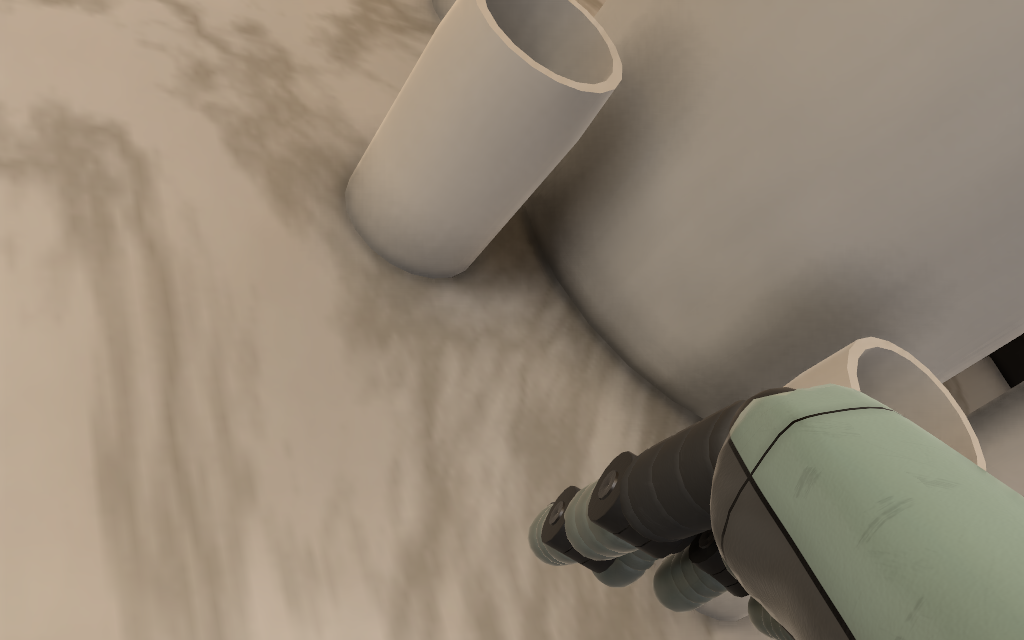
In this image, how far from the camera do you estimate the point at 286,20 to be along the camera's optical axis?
1.669 ft

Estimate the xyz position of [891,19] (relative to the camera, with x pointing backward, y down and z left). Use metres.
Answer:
(-0.351, -0.116, -0.147)

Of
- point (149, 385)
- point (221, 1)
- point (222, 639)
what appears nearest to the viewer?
point (222, 639)

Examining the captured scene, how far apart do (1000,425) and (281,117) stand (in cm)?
43.1

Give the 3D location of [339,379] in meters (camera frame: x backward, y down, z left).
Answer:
(-0.386, 0.025, 0.073)

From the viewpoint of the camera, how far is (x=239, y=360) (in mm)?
365

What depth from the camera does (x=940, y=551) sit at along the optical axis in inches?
3.59

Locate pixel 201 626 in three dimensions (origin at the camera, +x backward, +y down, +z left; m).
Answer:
(-0.298, 0.101, 0.102)

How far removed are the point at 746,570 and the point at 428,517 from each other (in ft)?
0.866

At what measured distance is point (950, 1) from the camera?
338 millimetres

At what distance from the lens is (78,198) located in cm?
36.8

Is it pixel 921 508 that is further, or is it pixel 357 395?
pixel 357 395

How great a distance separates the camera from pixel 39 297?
334 mm

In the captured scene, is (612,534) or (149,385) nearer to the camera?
(612,534)

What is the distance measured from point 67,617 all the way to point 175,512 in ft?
0.158

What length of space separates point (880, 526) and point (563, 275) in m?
0.401

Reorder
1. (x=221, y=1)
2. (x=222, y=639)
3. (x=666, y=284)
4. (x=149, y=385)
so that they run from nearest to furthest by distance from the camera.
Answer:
(x=222, y=639) < (x=149, y=385) < (x=666, y=284) < (x=221, y=1)

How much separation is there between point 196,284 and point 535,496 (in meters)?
0.172

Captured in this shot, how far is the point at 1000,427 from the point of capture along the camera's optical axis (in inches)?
20.30

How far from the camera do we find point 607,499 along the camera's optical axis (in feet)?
0.578

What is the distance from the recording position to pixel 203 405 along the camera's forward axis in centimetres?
34.5

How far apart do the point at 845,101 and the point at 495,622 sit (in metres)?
0.254

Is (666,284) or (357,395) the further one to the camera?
(666,284)
